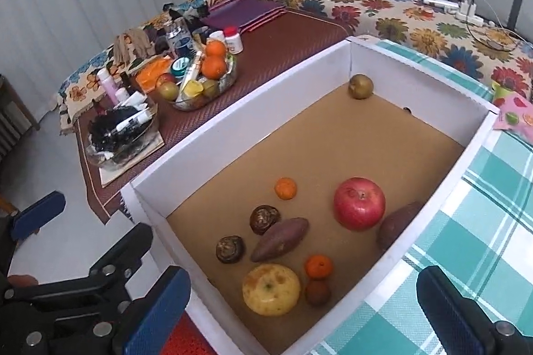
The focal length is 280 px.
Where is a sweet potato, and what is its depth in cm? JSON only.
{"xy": [280, 238], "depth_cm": 35.2}
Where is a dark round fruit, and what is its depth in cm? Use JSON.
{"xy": [318, 292], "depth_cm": 32.3}
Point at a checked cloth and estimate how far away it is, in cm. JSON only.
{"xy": [503, 248], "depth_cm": 33.6}
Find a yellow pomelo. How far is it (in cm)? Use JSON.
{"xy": [271, 289], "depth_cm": 30.0}
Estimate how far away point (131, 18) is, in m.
1.98
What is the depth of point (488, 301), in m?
0.30
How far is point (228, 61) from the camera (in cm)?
68.0
